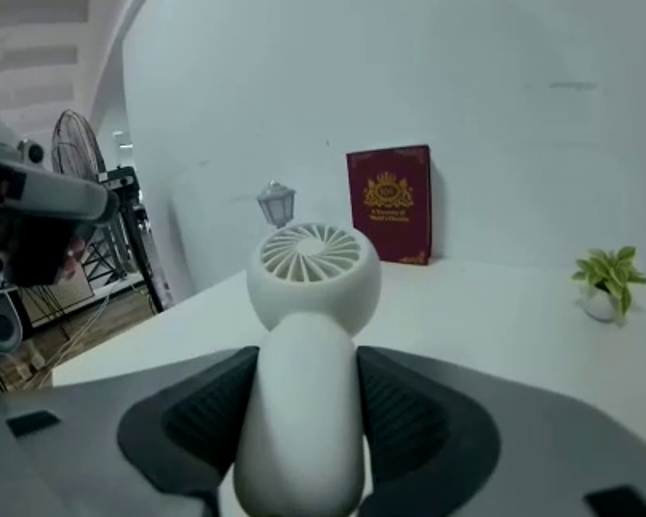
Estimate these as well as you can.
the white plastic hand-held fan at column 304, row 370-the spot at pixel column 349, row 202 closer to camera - the white plastic hand-held fan at column 304, row 370
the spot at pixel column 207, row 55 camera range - 59.2 cm
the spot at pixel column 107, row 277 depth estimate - 235.6 cm
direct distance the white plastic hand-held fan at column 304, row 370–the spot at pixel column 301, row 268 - 4.7 cm
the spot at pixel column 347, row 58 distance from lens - 38.9 cm
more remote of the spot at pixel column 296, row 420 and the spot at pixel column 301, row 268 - the spot at pixel column 301, row 268
